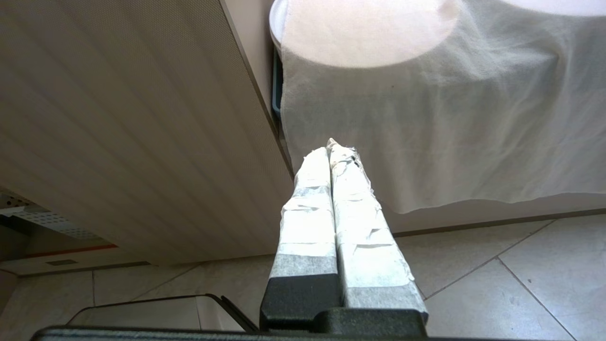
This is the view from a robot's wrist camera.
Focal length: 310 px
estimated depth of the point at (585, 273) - 58 centimetres
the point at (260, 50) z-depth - 34 centimetres
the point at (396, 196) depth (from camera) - 46 centimetres
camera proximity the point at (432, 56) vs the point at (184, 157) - the point at (432, 56)
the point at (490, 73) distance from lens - 33 centimetres
